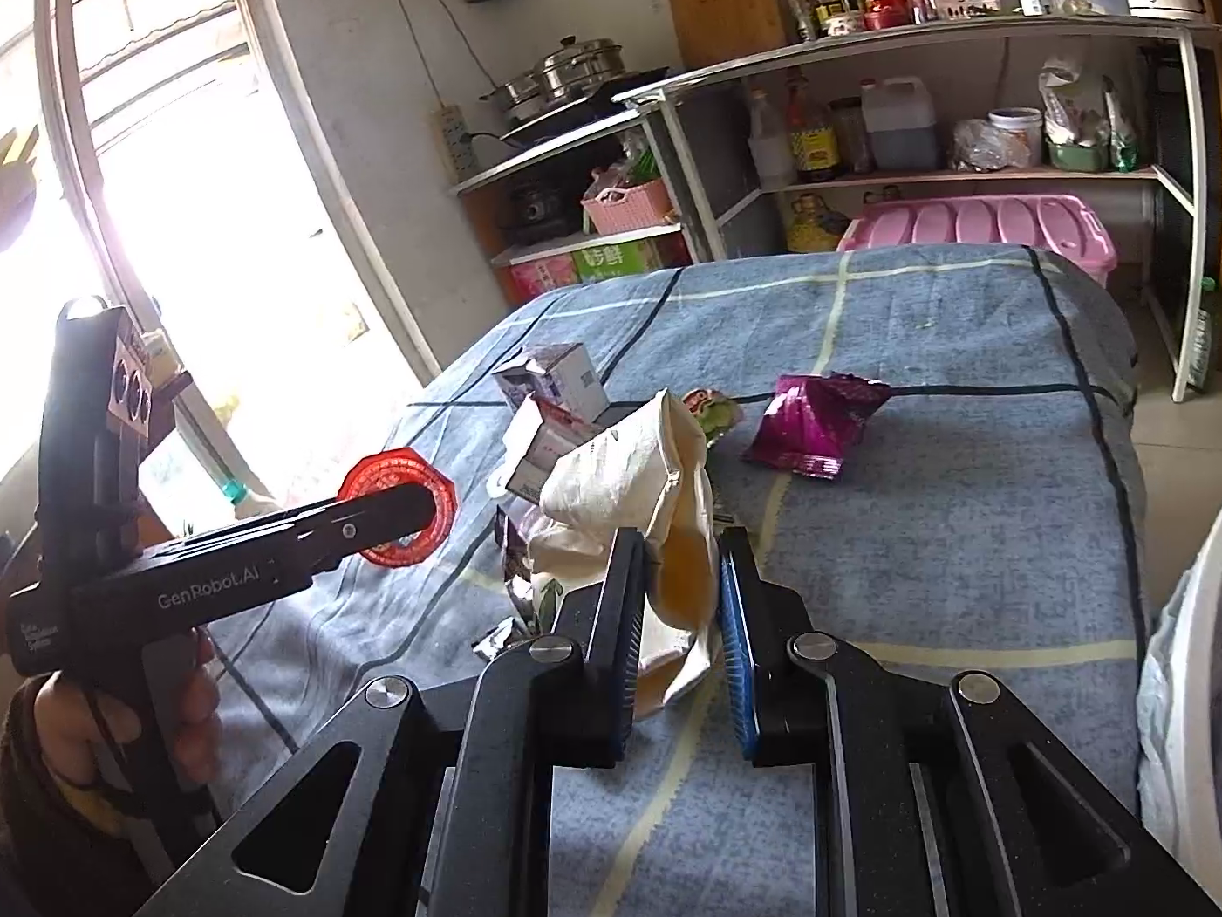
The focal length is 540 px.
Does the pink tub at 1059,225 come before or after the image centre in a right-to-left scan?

before

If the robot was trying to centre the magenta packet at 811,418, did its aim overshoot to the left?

yes

